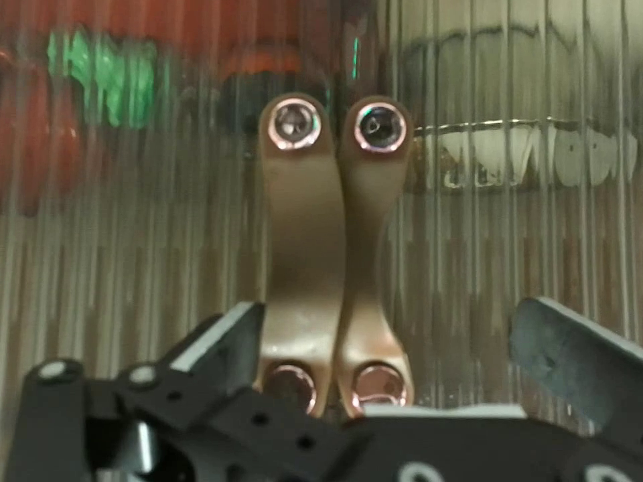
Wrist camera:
Question: Camera distance of the spot at pixel (254,73) (cm)? Just the number.
Answer: 26.8

Question: What's the range from the camera to the spot at pixel (613,440) (cm)? Just the number.
Answer: 8.6

Question: Find the distance between the spot at pixel (86,458) and the camera. I need it in cm. Just the number.
Answer: 7.9

